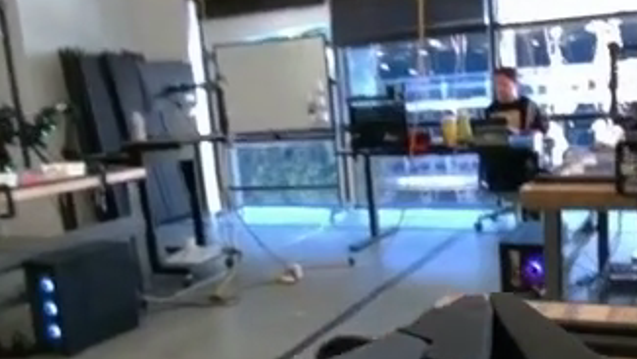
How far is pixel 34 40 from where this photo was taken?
4.622m

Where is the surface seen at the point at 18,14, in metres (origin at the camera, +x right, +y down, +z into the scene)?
(-1.896, -1.053, 4.515)

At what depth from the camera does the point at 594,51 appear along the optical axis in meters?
4.428

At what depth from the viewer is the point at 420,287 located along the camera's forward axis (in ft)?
12.267

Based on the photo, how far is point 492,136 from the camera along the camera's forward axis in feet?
14.164

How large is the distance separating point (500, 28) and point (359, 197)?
70.18 inches

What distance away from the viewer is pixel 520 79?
4.687m

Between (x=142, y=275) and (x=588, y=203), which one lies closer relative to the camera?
(x=588, y=203)

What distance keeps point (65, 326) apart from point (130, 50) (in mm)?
2652

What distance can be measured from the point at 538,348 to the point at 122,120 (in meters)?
4.895

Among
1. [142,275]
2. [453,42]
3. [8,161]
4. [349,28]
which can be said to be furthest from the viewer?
[349,28]

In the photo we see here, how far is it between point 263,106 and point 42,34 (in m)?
1.782

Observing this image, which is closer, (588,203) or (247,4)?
(588,203)

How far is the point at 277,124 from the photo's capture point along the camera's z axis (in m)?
5.715

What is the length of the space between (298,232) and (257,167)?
782 mm

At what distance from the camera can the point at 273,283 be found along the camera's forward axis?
417.3 centimetres

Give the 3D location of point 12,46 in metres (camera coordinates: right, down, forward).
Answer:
(-1.924, -0.846, 4.488)

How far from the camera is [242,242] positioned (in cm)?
519.8

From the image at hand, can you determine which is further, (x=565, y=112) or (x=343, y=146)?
(x=343, y=146)

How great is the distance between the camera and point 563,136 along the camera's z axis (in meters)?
4.461

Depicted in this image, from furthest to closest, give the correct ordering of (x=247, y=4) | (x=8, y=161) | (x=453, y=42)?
(x=247, y=4) → (x=453, y=42) → (x=8, y=161)

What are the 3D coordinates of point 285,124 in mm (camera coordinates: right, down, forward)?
(-261, -470, 5676)

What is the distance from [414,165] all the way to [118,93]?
223.1cm
